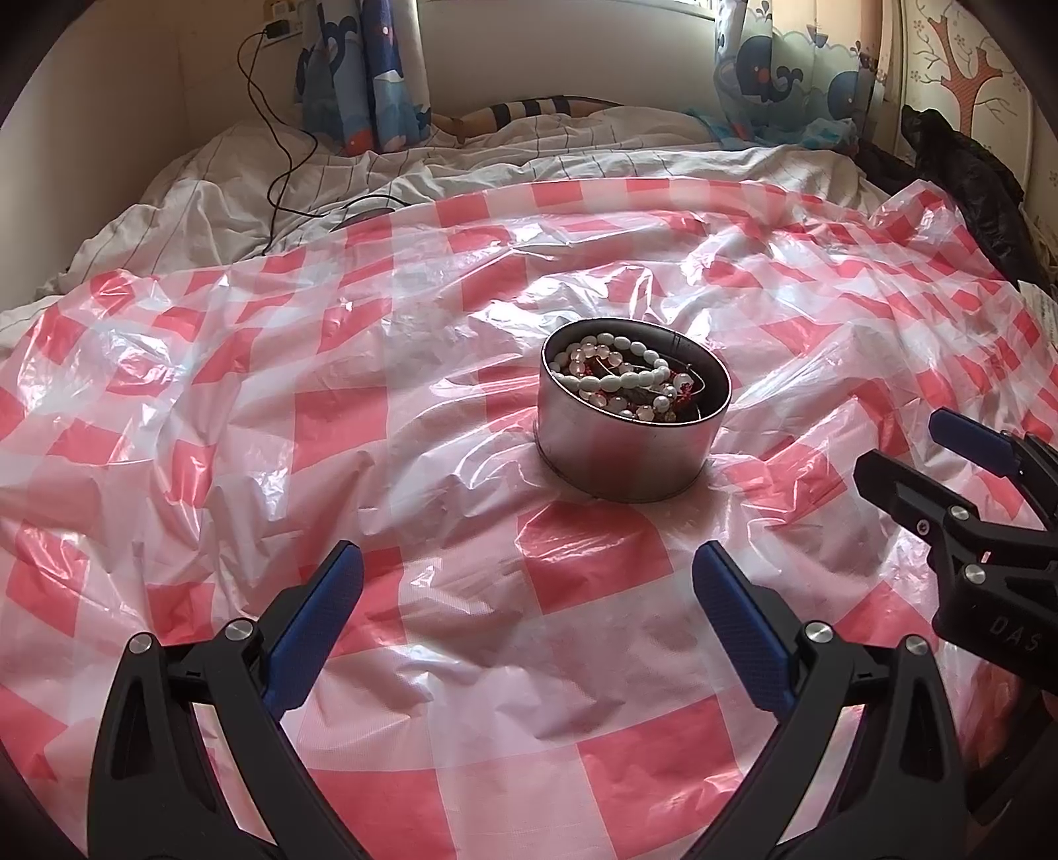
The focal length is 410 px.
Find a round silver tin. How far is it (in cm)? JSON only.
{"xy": [627, 442], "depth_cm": 16.8}
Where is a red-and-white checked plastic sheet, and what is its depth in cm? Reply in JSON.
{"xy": [397, 463], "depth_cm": 19.1}
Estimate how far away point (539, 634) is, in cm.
14.5
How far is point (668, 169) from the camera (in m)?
0.519
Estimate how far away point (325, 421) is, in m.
0.208
